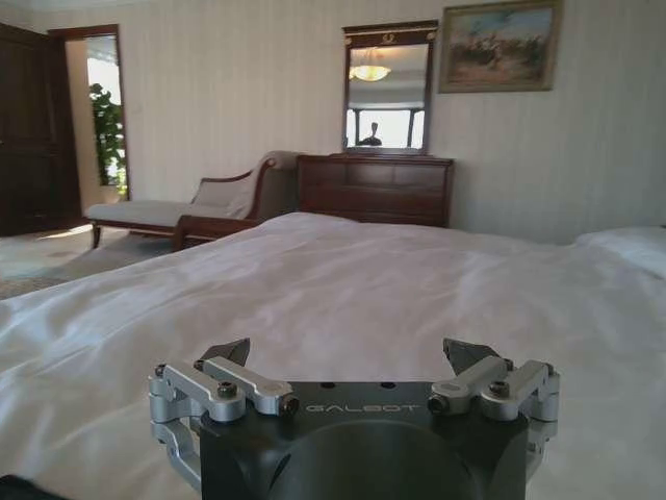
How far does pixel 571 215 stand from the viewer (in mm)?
3030

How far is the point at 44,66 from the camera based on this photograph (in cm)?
416.5

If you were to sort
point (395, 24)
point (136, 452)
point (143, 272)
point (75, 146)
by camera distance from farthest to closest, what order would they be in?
1. point (75, 146)
2. point (395, 24)
3. point (143, 272)
4. point (136, 452)

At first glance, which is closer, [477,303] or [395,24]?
[477,303]

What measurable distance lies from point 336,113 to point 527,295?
3.060 metres

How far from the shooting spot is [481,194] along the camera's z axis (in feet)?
10.527

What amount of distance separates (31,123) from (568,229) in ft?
16.615

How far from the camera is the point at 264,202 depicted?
10.180 feet

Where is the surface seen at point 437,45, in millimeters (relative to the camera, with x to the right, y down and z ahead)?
(831, -1588, 3087)

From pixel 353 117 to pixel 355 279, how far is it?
113.28 inches

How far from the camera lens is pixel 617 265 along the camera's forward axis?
0.951 metres

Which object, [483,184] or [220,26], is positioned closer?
[483,184]

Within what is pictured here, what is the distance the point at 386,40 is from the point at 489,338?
10.493 feet

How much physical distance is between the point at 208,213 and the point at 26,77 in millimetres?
2555

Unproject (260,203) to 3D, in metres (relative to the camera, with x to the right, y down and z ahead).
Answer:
(-0.509, -0.373, 3.062)

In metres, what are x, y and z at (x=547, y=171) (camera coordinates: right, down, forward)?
(1.638, -0.614, 3.025)

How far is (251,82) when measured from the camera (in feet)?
11.964

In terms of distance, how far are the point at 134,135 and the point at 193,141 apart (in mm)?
717

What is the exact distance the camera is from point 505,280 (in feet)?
2.458

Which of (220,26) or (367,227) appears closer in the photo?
(367,227)

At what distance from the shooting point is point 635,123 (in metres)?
2.792

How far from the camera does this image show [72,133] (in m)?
4.522

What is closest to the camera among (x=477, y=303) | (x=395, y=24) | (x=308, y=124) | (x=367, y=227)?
(x=477, y=303)
